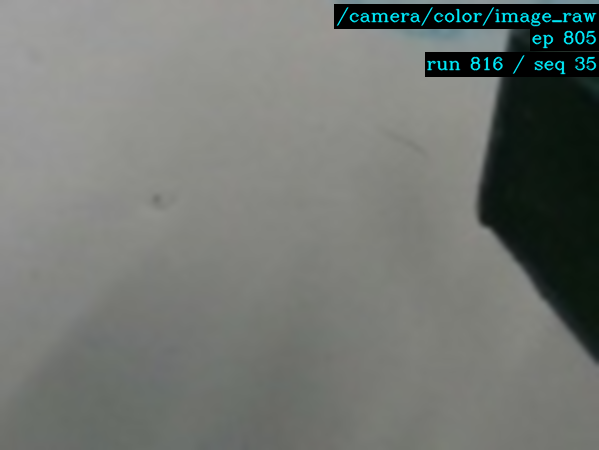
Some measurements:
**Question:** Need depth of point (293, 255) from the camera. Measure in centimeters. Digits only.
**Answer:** 13.2

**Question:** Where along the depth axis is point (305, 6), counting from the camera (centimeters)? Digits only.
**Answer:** 15.0

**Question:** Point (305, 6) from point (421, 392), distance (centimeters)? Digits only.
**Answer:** 6.3

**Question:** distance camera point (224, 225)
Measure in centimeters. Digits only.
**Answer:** 13.3

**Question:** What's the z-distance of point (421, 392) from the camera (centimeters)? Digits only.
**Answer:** 12.5

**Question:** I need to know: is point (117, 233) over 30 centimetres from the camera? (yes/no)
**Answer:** no

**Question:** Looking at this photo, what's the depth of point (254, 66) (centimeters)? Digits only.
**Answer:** 14.5

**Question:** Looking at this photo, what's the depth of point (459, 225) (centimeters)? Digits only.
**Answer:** 13.5

